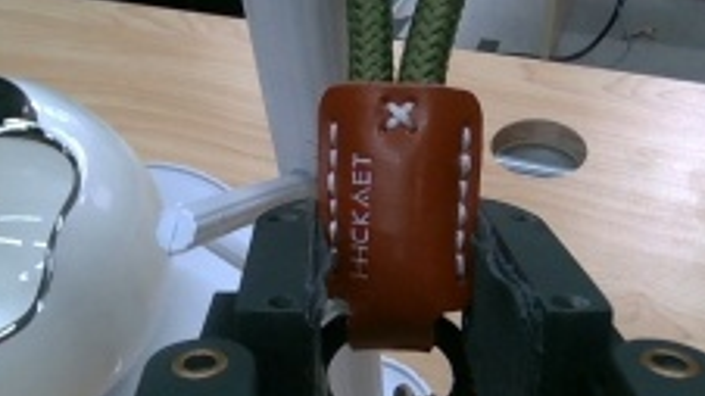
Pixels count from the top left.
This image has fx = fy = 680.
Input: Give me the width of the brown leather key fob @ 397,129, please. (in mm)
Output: 21 millimetres
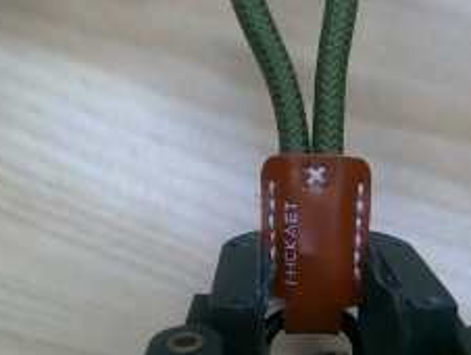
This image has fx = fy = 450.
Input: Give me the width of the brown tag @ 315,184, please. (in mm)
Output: 21 millimetres
